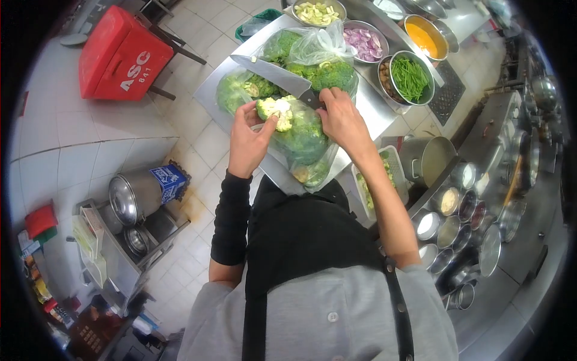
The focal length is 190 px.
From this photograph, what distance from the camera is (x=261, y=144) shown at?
298 millimetres

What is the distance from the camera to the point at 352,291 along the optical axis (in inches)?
7.85

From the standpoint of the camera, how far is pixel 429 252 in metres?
0.667

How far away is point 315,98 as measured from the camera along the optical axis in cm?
39.2

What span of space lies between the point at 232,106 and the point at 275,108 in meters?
0.164

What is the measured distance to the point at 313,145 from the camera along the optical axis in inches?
15.16

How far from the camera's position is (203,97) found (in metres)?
0.562

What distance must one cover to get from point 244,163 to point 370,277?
0.267 m

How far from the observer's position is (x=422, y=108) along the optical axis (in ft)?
4.467

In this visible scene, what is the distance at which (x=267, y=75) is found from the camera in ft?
1.343

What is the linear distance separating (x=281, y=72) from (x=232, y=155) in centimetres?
25.6

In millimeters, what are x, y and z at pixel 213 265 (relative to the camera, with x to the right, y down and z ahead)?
(-178, 177, 354)

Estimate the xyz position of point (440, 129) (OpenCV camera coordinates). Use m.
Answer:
(1.512, -0.579, 1.395)

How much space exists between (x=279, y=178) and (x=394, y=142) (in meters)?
1.017

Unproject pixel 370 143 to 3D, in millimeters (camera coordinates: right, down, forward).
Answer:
(143, -77, 319)

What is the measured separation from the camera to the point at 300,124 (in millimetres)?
383

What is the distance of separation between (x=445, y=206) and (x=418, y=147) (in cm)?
38.3

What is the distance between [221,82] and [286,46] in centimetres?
19.3
